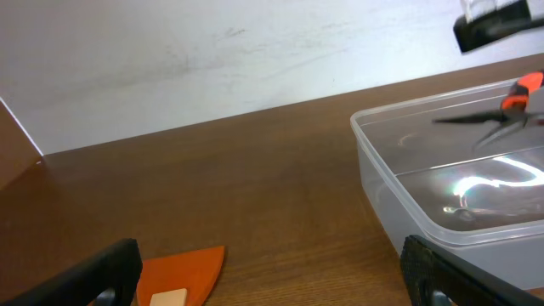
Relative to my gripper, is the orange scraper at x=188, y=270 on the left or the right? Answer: Pretty sure it's left.
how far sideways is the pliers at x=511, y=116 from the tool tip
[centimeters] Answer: Around 19.5 centimeters to the right.
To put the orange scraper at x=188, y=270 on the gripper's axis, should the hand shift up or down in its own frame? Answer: To aim directly at the orange scraper at x=188, y=270, the end effector must shift, in its own frame, down.
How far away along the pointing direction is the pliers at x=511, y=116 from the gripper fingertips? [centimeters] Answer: It's 14.4 centimeters.
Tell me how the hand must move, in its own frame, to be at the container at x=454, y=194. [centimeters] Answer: The fingertips will meet the container at x=454, y=194 after a gripper-frame move of 20.8 centimeters to the right, 10.8 centimeters down and 19.1 centimeters forward.
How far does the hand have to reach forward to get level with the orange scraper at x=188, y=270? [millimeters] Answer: 132 millimeters.
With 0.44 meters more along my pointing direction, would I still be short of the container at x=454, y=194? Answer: no
